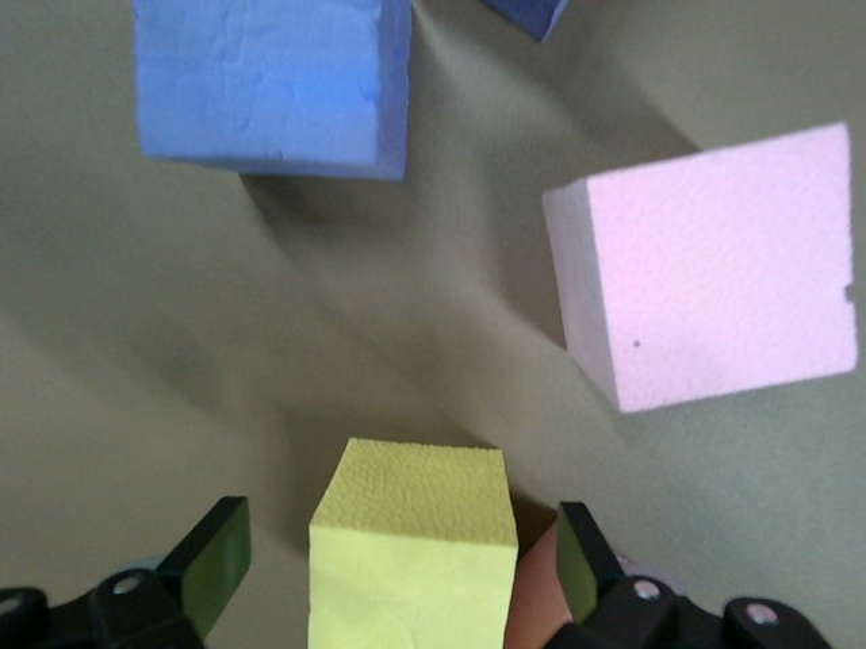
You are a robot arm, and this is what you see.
gripper-frame offset to the pale pink block seen at [705, 276]: Right: 7.5 centimetres, up: 7.8 centimetres, back: 3.2 centimetres.
the pebbly yellow block seen at [413, 537] lateral offset from jaws: Right: 0.4 centimetres.
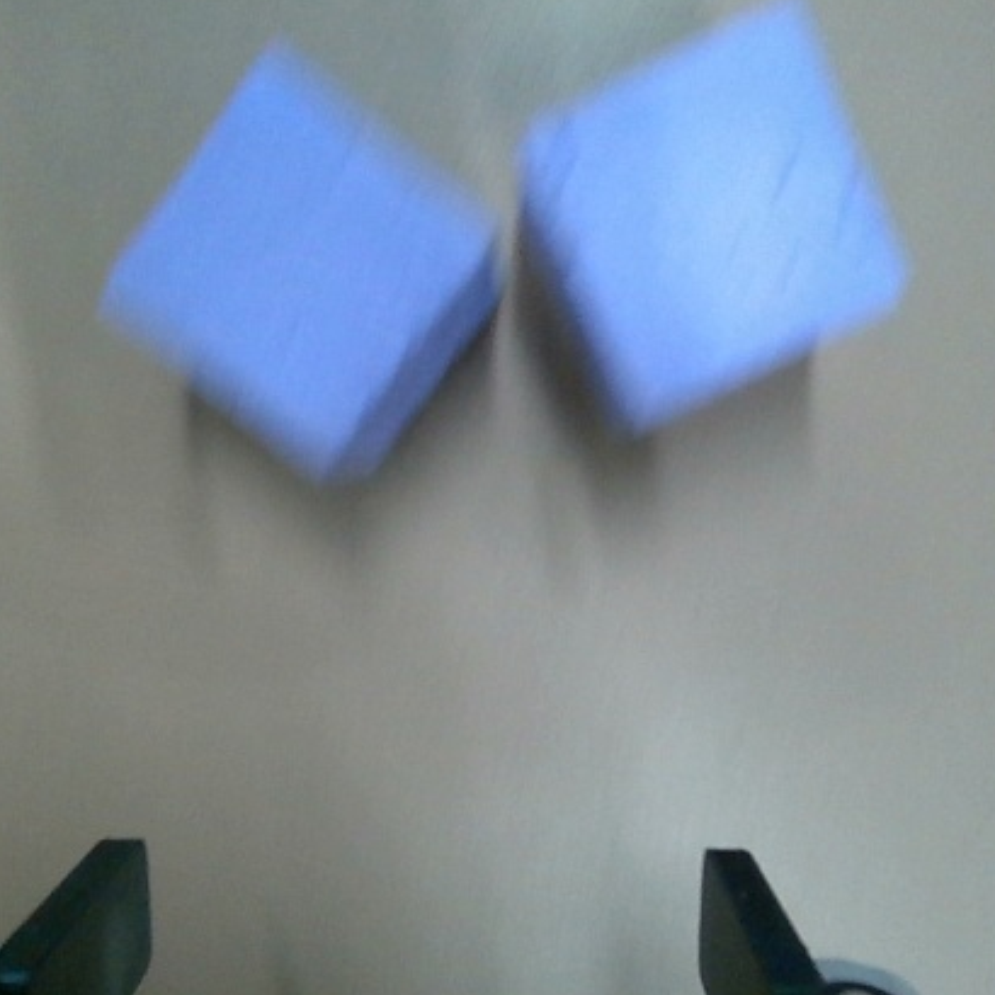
gripper-frame offset to the purple-blue block seen at [707, 222]: Right: 5.4 centimetres, up: 12.3 centimetres, forward: 3.2 centimetres.
